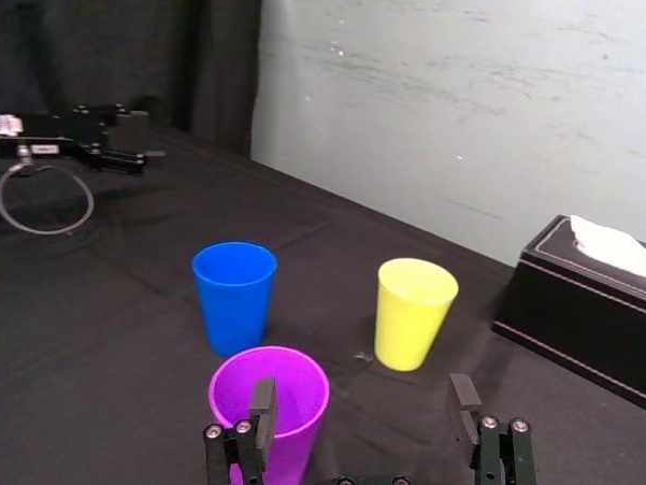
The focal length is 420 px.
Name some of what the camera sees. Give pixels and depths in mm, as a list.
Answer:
- purple cup [297,451]: 218 mm
- blue cup [234,296]: 314 mm
- yellow-green cup [415,311]: 317 mm

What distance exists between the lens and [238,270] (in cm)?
37.0

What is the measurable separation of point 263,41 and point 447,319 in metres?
0.88

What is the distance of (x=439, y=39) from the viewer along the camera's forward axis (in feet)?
2.51

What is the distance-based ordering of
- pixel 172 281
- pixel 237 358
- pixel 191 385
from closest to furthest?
pixel 237 358 → pixel 191 385 → pixel 172 281

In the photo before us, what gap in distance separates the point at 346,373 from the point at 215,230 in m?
0.28

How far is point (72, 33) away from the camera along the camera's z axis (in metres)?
0.80

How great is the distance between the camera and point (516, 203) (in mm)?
759

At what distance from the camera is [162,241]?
0.51 metres

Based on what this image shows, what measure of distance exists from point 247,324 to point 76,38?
0.75 m

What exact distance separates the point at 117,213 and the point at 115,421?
33.3cm

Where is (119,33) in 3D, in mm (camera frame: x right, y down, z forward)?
(-391, -402, 833)

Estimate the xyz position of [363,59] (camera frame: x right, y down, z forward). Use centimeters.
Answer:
(8.5, -37.7, 87.9)

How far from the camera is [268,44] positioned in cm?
103.4

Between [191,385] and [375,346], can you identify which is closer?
[191,385]

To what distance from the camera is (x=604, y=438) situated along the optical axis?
0.32 meters

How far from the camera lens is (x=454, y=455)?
0.960 ft

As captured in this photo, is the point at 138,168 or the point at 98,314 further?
the point at 138,168
